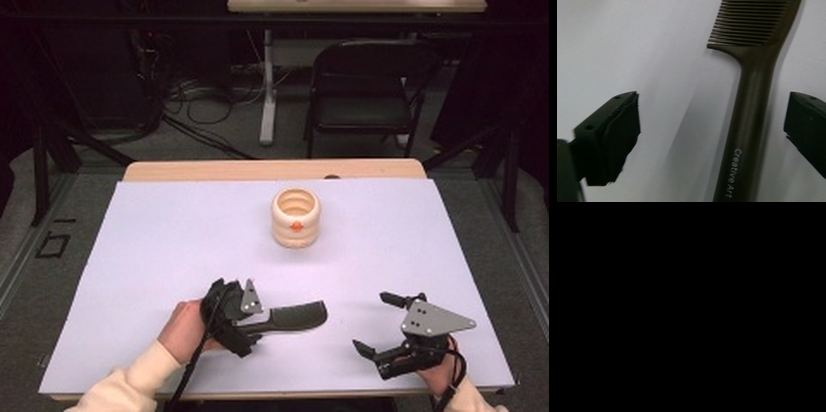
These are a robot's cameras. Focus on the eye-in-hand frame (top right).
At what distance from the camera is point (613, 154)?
71 mm

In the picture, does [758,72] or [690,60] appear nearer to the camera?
[758,72]

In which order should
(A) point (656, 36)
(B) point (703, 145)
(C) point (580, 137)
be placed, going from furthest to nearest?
(A) point (656, 36), (B) point (703, 145), (C) point (580, 137)

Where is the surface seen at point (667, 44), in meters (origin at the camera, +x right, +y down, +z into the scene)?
(-0.018, -0.042, 0.137)

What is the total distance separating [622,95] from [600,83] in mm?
64

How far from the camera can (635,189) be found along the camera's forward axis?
0.124 m

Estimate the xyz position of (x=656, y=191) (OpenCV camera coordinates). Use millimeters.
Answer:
(-23, 59, 121)

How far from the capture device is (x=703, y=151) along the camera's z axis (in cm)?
11.7

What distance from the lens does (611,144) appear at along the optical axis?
7.1 centimetres

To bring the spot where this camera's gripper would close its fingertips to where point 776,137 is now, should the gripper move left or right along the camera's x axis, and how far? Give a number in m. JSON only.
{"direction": "right", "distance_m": 0.036}

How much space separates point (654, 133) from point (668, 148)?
1.5 cm

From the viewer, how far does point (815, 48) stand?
0.363 feet

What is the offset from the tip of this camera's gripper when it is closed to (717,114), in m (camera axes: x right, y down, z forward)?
(0.002, 0.006, 0.008)

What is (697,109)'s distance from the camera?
0.403 ft

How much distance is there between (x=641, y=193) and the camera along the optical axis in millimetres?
123

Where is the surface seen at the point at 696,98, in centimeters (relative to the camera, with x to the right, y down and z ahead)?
(0.3, -0.1, 12.4)

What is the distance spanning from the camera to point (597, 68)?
149mm

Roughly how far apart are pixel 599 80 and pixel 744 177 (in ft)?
0.413

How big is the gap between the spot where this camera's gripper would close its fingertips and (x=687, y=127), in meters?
0.027

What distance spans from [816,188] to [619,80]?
0.147 metres

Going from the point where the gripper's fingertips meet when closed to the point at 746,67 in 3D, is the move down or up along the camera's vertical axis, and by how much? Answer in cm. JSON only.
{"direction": "up", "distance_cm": 2.2}

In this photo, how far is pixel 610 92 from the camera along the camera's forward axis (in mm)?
142

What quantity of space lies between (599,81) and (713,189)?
11.6 cm

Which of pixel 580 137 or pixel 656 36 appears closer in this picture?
pixel 580 137

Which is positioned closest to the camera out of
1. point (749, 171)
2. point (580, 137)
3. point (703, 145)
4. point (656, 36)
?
point (580, 137)

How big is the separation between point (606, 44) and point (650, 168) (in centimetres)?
10.3
